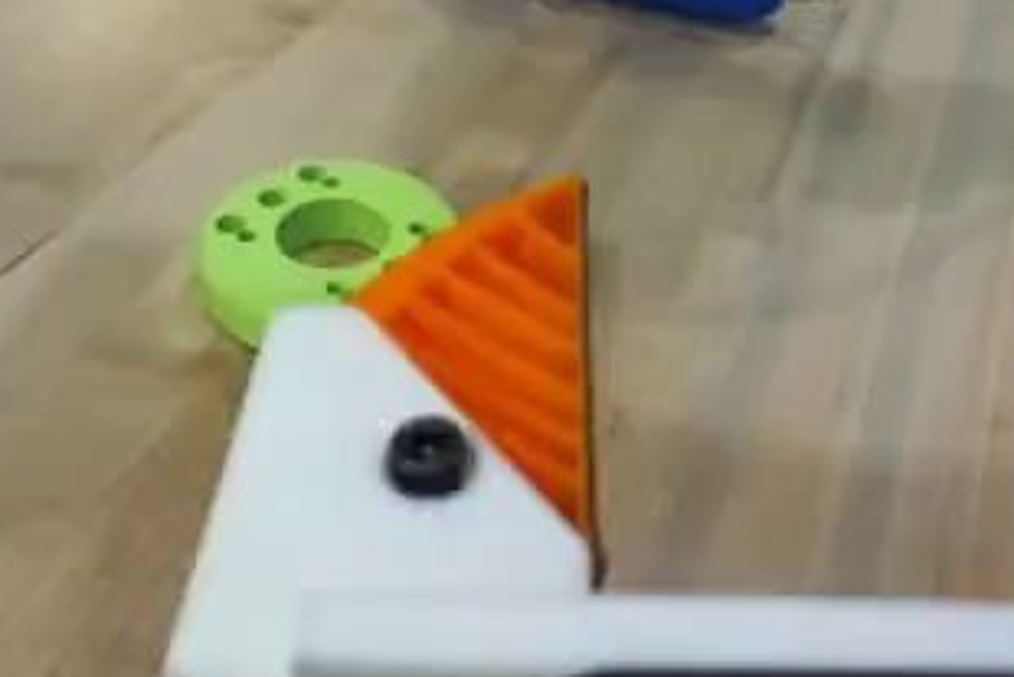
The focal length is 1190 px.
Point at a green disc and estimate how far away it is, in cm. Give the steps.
Position in the image: (302, 233)
Opposite edges: (205, 287), (417, 177)
Span in pixels = √((417 - 205)² + (287 - 177)²) = 239 px
Physical span ≈ 8.5 cm
Depth = focal length × physical span / span in pixels = 1190 × 8.5 / 239 = 42.3 cm
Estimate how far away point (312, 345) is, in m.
0.15
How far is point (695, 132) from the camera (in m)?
0.51
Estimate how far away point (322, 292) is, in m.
0.38
